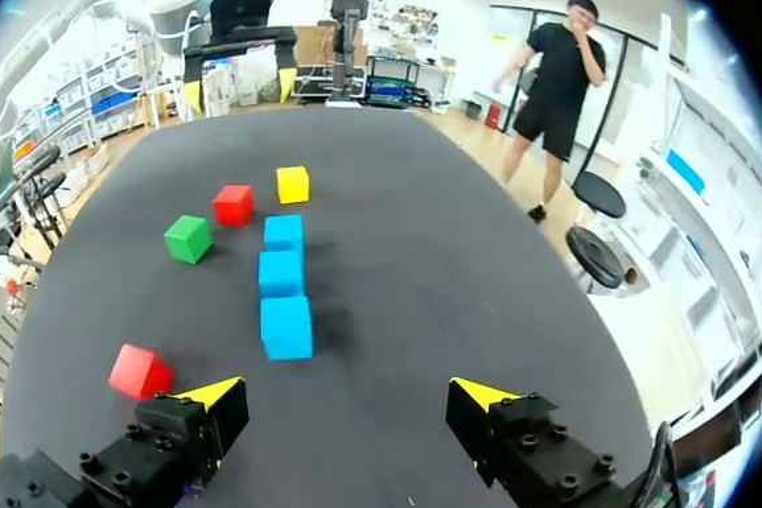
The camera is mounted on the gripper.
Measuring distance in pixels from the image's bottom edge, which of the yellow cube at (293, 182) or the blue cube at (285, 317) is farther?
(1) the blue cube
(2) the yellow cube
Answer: 2
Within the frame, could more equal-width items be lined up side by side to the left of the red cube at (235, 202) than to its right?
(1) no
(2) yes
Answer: 1
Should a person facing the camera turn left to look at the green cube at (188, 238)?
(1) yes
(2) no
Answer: 2
